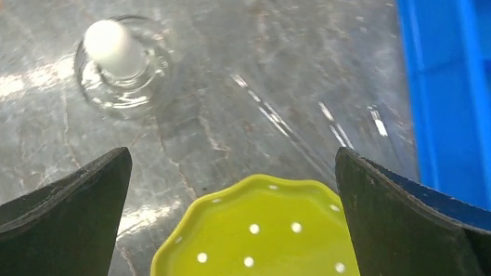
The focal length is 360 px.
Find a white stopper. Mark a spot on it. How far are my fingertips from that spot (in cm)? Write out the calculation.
Where the fingertips would meet: at (232, 162), depth: about 14.9 cm
White stopper: at (109, 45), depth: about 20.3 cm
Forward = object depth - fingertip depth = 20.3 - 14.9 = 5.4 cm
Right of the fingertips: about -6.9 cm
Down from the fingertips: about -5.8 cm
Distance = sqrt(forward^2 + right^2 + down^2) = sqrt(5.4^2 + (-6.9)^2 + (-5.8)^2) = 10.5 cm
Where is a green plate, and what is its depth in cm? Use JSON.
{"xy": [258, 258], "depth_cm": 29.1}
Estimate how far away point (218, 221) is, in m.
0.29
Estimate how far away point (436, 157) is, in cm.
29.1
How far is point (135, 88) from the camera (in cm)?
30.7
